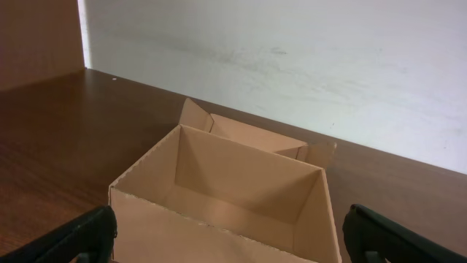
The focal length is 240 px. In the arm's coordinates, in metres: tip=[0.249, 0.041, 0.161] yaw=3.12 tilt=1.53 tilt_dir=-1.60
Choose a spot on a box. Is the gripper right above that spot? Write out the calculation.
Box: at (217, 201)
Spot straight below the gripper: below the image
Gap right in the image ≈ 0.013 m
Gap up in the image ≈ 0.181 m
Image right, in the arm's axes = (cos(yaw), sin(yaw)) = (cos(3.12), sin(3.12)) = (-1.000, 0.022)
Image up, in the arm's axes = (-sin(yaw), cos(yaw)) = (-0.022, -1.000)
Move = gap right × image right + gap up × image up = 0.013 × (-1.000, 0.022) + 0.181 × (-0.022, -1.000) = (-0.017, -0.181) m
Goal = tip + move = (0.249, 0.041) + (-0.017, -0.181) = (0.232, -0.140) m
Length of the move = √((-0.017)² + (-0.181)²) = 0.182 m
Lined up (within 0.02 m)? 0.182 ≥ 0.02, so no
